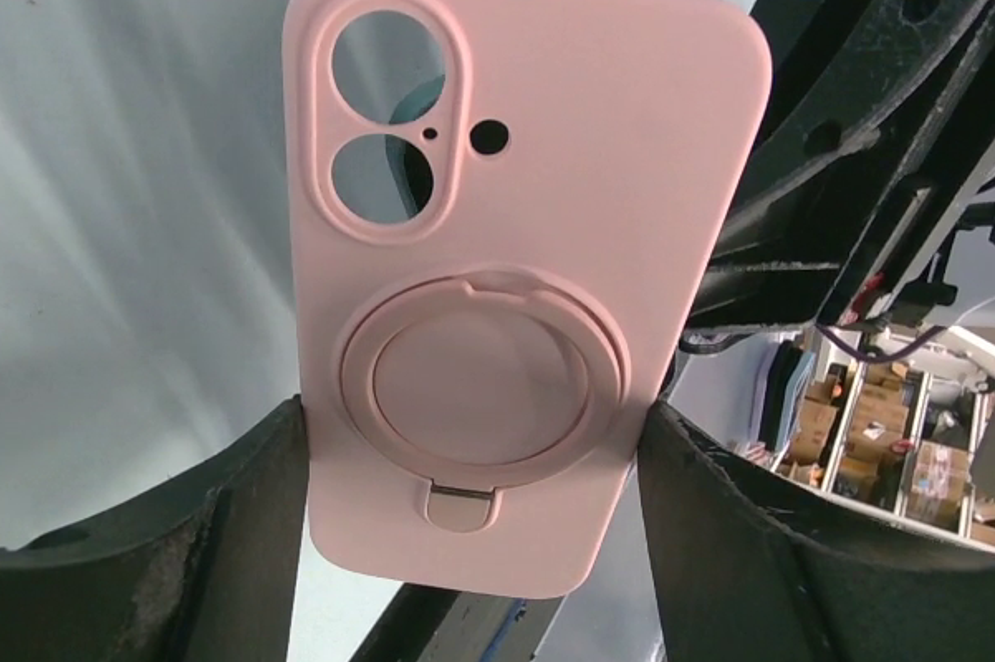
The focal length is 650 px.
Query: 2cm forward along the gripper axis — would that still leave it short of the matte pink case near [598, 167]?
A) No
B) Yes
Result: A
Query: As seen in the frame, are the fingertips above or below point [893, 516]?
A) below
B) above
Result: B
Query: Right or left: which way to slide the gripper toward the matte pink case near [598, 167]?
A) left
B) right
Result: B
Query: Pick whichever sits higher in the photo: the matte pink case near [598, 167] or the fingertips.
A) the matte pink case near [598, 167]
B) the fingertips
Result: A
